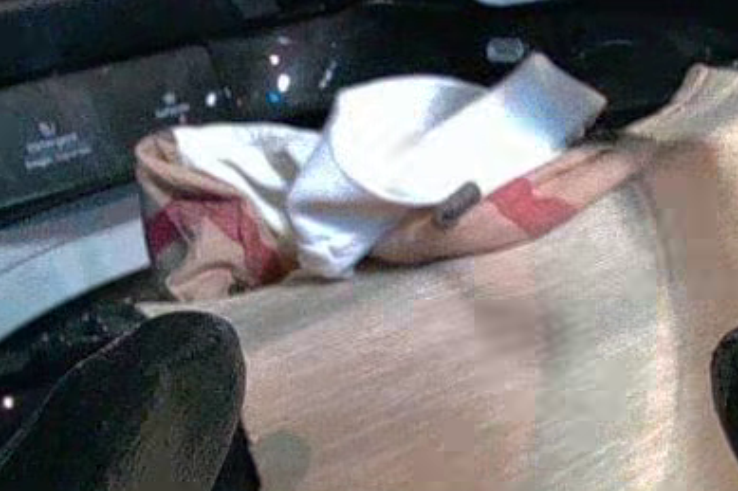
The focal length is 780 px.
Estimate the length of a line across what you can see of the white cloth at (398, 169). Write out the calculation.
True size ≈ 13.7 cm
Edges: (250, 204), (587, 126)
Size in the image = √((587 − 250)² + (204 − 126)²) = 346 px
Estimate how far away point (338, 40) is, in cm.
66.4
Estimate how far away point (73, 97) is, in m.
0.55
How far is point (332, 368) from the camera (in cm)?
20.4
